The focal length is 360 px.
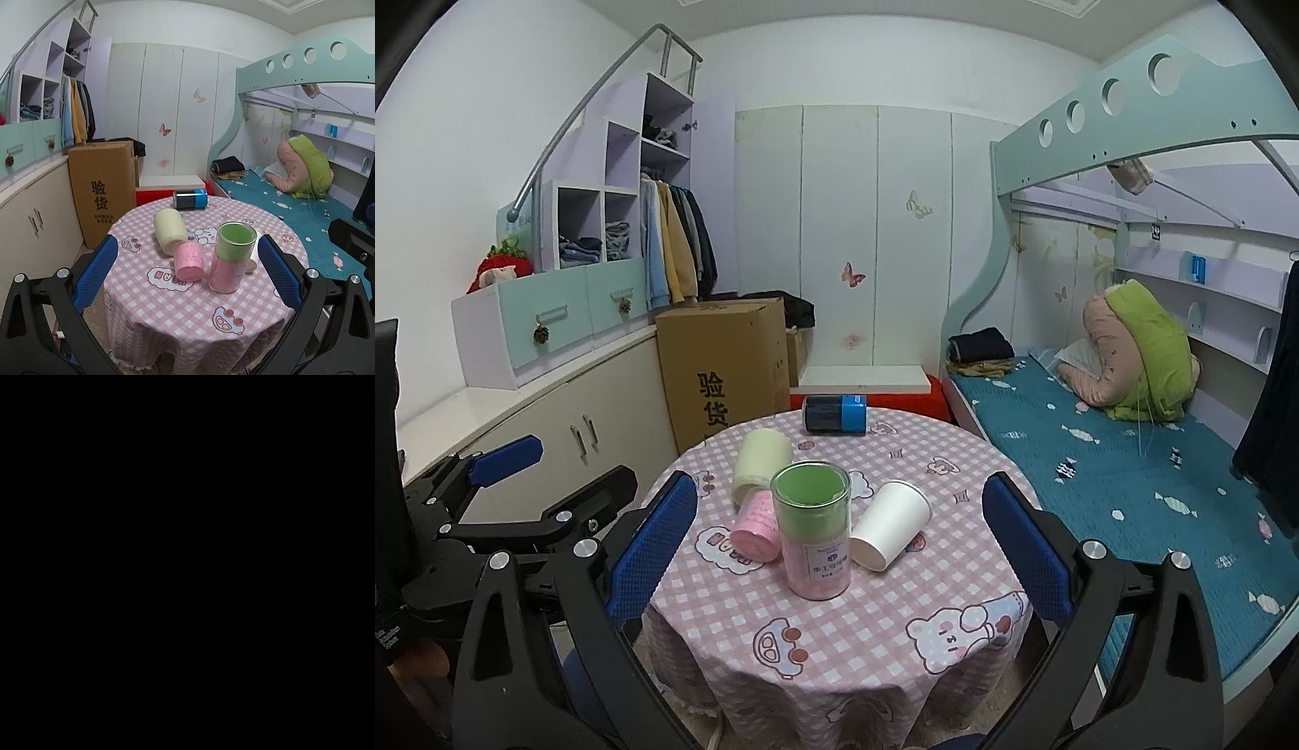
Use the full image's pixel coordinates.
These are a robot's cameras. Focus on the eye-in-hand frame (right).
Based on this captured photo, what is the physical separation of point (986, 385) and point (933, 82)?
65.97 inches

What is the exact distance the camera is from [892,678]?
217 millimetres

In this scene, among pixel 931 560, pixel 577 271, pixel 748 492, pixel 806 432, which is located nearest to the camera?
pixel 931 560

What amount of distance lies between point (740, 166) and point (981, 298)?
1.487m

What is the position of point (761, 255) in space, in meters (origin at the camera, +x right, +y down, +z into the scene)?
(-0.400, -0.644, 1.801)

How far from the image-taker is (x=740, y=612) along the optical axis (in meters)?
0.287

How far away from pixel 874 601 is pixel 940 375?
1.726 metres

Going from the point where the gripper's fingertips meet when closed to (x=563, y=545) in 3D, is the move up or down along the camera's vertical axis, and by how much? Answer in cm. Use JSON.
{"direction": "down", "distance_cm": 2.0}

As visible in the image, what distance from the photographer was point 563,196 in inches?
32.84

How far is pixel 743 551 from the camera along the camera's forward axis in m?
0.350

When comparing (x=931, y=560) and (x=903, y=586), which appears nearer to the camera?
(x=903, y=586)

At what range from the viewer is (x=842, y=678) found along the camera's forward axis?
22.0 centimetres

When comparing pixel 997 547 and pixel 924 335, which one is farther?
pixel 924 335

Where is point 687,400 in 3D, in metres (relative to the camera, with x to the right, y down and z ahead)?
(-0.582, 0.099, 1.314)

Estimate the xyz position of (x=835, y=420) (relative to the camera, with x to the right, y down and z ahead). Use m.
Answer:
(0.000, 0.080, 0.615)

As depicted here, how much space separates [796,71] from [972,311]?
1.700 meters

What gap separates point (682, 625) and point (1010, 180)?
190.3 centimetres

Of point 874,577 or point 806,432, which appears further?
point 806,432

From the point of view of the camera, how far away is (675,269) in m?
1.334

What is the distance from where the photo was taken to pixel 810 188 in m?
1.674

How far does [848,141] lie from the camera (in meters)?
1.576

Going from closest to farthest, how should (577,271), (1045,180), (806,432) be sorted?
(806,432), (577,271), (1045,180)

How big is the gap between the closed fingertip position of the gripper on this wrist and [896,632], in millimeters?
249

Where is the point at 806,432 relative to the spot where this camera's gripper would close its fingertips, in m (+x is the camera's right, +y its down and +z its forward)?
(-0.055, 0.067, 0.520)

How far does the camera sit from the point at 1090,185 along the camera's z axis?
1.485m

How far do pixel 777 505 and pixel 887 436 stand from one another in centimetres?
37.3

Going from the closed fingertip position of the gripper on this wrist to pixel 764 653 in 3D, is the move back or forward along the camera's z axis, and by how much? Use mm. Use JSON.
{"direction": "forward", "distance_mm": 114}
